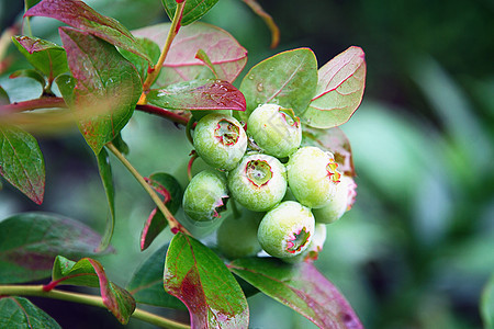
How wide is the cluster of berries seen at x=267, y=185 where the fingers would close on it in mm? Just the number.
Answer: 30
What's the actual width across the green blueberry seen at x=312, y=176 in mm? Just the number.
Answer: 11
